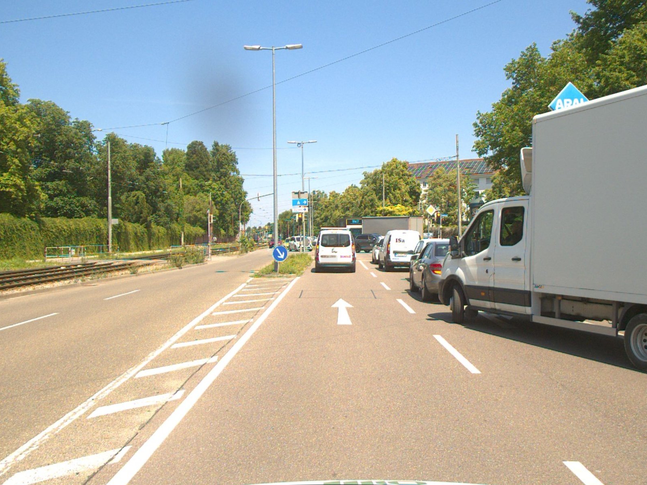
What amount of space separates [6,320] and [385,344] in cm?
767

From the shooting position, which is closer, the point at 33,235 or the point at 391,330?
the point at 391,330

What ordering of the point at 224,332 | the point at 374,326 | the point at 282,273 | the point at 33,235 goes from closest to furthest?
the point at 224,332, the point at 374,326, the point at 282,273, the point at 33,235

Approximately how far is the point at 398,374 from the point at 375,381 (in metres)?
0.53

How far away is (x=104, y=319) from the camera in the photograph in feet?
40.3

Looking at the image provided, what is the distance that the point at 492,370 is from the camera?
7532 millimetres

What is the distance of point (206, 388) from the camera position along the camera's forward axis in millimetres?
6514

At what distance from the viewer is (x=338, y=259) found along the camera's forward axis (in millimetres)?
27687

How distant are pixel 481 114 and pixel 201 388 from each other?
6195 centimetres

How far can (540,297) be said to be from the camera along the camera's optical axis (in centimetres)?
1003

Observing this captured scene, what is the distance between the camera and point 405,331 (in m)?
10.7

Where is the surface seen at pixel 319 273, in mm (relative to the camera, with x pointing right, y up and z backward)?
(-159, -1241, -27279)

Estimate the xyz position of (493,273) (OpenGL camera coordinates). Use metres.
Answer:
(2.86, -0.49, -10.91)

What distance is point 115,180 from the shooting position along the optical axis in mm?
66262

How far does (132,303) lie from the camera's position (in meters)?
15.6

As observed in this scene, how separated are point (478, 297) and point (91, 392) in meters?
6.95

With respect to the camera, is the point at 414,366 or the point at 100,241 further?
the point at 100,241

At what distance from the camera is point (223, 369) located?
7.52 metres

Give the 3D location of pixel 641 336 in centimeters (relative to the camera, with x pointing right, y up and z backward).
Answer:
(393, -110, -798)

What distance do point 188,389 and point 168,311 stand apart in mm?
7163

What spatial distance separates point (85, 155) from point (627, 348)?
2530 inches

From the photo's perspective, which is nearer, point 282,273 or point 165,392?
point 165,392

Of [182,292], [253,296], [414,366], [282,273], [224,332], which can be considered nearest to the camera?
[414,366]
